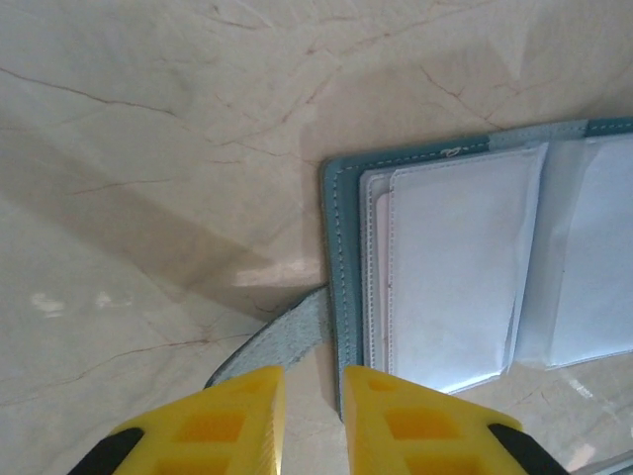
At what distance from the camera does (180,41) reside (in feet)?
0.295

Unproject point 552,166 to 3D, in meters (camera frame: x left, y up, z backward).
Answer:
(-0.082, 0.024, -0.131)

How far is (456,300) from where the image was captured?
0.136 meters

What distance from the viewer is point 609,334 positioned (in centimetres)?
16.3

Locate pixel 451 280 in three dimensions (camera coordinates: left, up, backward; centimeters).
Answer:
(-4.8, -1.4, -13.2)

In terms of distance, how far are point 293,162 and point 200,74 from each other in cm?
3.3

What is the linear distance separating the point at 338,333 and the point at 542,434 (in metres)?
0.165

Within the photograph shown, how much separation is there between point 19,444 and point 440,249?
0.139 meters

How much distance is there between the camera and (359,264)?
0.125 meters

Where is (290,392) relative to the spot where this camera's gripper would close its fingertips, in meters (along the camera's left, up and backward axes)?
(0.008, -0.020, -0.047)

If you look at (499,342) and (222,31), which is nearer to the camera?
(222,31)

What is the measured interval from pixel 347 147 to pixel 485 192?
47 millimetres

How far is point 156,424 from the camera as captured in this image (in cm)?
6.4

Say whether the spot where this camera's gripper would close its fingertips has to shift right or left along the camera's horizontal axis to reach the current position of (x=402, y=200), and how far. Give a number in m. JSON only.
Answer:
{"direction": "right", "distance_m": 0.026}

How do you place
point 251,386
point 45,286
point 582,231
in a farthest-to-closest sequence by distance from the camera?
1. point 582,231
2. point 45,286
3. point 251,386

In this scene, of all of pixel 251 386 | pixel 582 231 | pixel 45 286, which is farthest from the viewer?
pixel 582 231

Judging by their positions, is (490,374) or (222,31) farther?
(490,374)

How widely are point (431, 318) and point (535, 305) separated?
0.163ft

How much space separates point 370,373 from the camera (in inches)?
3.26

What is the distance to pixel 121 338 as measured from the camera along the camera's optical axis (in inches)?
4.36

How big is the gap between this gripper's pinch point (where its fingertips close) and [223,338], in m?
0.041

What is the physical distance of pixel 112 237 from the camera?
100mm

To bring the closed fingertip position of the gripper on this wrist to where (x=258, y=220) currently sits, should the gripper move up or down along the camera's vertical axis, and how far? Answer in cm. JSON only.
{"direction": "up", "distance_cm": 4.1}

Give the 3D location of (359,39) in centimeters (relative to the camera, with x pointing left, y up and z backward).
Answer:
(-1.3, 5.4, -10.4)

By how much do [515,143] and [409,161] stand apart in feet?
0.134

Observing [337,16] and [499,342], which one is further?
[499,342]

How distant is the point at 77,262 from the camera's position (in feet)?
0.326
